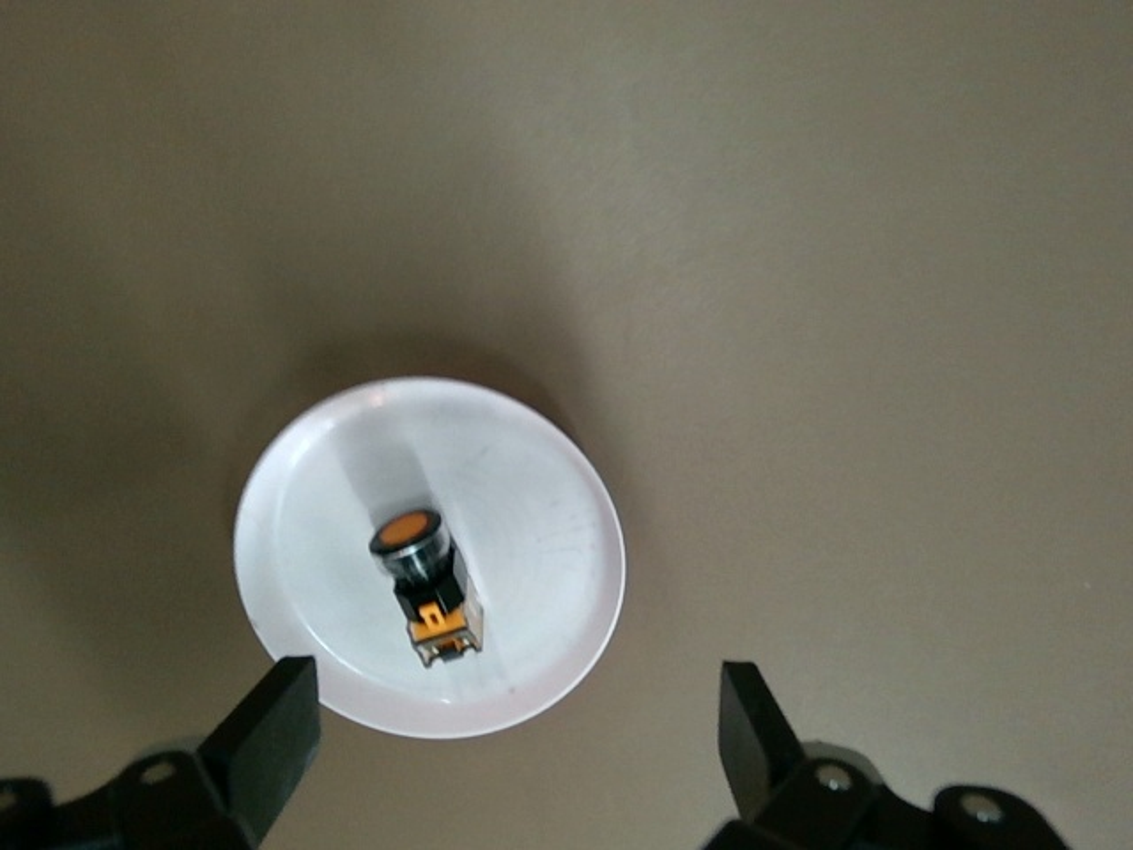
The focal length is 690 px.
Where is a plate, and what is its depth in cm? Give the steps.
Location: (383, 450)
Edge pixels: (293, 421), (565, 693)
Size in the image = sqrt((565 - 293)^2 + (693 - 421)^2) = 385 px
Physical size ≈ 18.7 cm
Depth = focal length * physical size / size in the image = 690 * 18.7 / 385 = 33.5 cm
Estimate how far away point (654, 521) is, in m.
0.342
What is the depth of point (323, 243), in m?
0.307
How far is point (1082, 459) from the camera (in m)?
0.336
